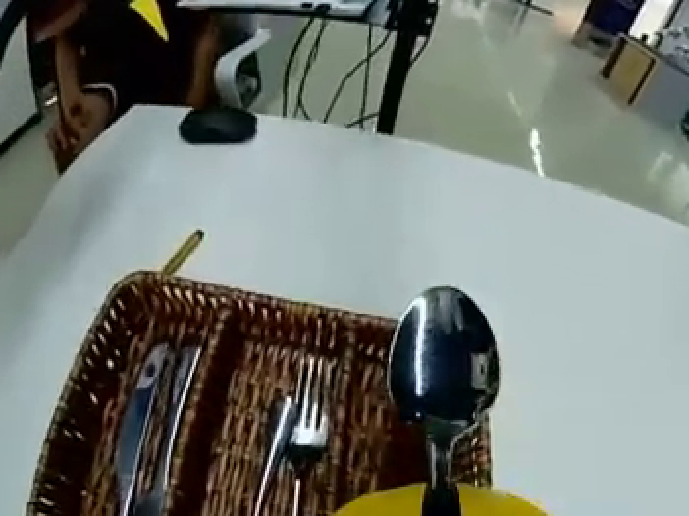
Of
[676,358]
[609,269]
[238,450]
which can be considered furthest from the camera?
[609,269]

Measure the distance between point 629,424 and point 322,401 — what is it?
0.250m

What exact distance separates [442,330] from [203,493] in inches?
7.23

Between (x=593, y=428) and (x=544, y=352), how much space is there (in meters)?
0.078

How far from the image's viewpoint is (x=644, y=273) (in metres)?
0.402

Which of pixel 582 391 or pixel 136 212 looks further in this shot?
pixel 136 212

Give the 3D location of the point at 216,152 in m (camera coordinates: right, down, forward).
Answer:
(-0.155, -0.126, 0.468)

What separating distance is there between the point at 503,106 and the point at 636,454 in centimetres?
308.1

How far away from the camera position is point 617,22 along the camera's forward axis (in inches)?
174.34

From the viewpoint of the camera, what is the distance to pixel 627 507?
0.211 metres

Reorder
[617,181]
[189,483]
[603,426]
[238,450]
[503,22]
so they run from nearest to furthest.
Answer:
[189,483] → [238,450] → [603,426] → [617,181] → [503,22]

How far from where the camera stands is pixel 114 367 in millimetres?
256

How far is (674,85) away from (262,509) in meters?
5.185

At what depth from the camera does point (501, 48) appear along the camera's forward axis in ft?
13.324

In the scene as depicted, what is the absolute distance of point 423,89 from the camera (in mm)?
2812

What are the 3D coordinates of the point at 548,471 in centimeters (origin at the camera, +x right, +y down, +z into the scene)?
(13.7, 15.0, 23.5)

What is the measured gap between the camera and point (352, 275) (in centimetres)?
35.2

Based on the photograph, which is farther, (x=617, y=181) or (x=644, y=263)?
(x=617, y=181)

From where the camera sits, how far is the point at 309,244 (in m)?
0.374

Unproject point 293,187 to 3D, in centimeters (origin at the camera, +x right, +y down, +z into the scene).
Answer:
(-5.5, -7.4, 43.0)

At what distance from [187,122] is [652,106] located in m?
4.955

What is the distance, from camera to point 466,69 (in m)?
3.332

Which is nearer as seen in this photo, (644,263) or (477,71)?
(644,263)
